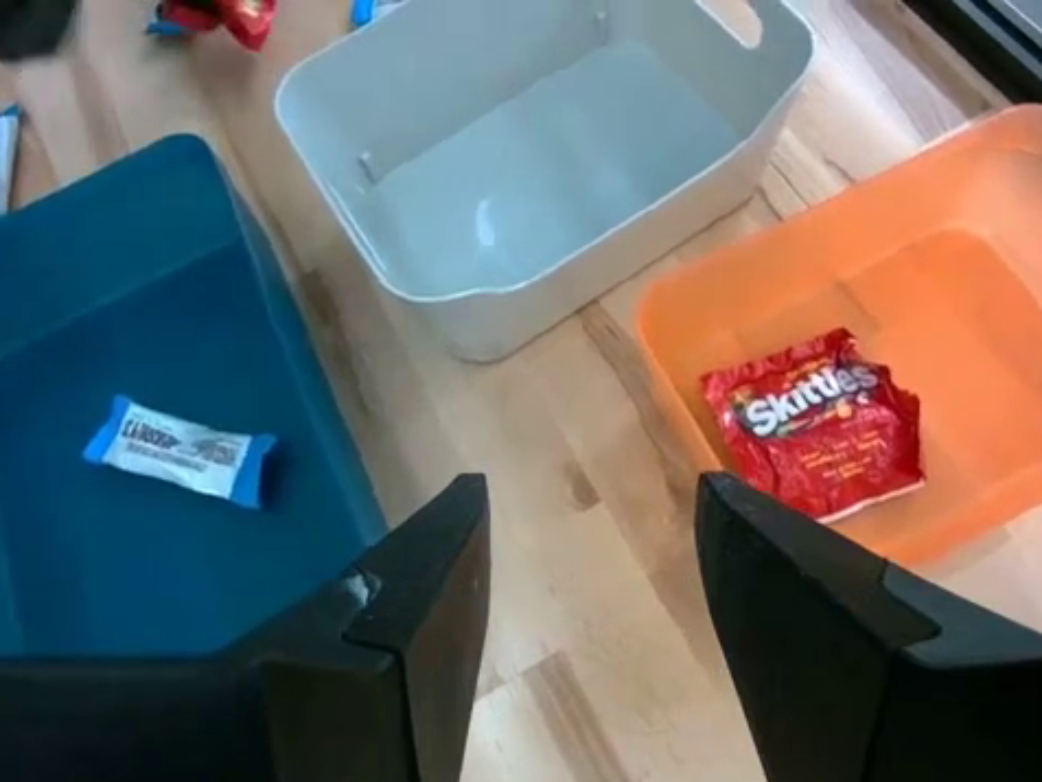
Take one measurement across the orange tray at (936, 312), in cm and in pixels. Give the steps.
Actual span ≈ 14.2 cm
Edges: (866, 179), (1037, 505)
Apparent span = √((1037 - 866)² + (505 - 179)²) = 368 px
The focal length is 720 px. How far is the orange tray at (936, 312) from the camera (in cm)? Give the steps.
Depth = focal length × actual span / apparent span = 720 × 14.2 / 368 = 27.8 cm
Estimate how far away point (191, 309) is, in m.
0.358
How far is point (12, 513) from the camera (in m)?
0.330
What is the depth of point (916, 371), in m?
0.303
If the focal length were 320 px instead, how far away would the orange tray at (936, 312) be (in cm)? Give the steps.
Depth = focal length × actual span / apparent span = 320 × 14.2 / 368 = 12.3 cm
